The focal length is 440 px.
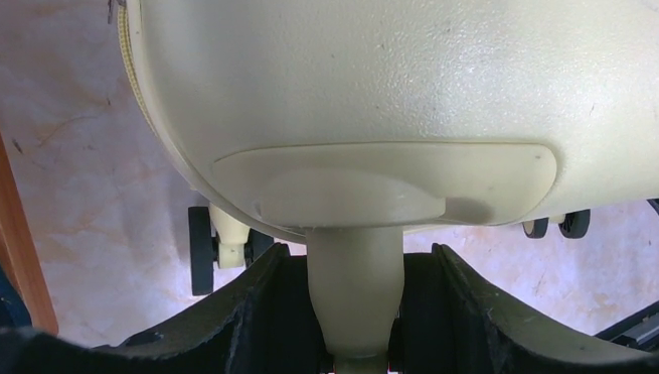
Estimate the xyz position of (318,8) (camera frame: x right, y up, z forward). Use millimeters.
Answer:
(-2, 31, 75)

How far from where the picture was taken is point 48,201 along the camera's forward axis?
280 millimetres

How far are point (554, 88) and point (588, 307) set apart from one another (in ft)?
1.657

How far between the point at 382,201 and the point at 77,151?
0.259m

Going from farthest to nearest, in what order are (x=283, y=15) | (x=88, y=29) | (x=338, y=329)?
(x=88, y=29)
(x=338, y=329)
(x=283, y=15)

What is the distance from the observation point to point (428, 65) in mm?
79

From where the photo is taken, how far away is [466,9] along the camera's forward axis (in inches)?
3.02

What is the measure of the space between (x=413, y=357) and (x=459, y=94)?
5.4cm

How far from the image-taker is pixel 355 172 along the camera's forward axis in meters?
0.085

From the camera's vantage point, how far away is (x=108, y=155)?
0.289 metres

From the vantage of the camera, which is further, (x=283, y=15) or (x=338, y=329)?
(x=338, y=329)

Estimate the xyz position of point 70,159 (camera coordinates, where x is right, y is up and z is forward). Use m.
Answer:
(-0.160, 0.017, 0.281)

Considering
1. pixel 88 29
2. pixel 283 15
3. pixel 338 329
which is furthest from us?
pixel 88 29

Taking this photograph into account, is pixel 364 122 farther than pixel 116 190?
No

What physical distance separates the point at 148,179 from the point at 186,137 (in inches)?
9.09

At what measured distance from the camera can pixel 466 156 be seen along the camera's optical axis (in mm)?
86

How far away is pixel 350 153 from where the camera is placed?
0.084 metres

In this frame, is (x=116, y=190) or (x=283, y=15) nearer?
(x=283, y=15)

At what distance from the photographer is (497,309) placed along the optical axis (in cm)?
8.3

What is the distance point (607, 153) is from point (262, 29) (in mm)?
77

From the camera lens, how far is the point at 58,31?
0.891 ft

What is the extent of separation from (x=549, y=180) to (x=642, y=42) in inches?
1.28

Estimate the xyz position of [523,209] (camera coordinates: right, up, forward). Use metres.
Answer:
(0.044, -0.005, 0.096)
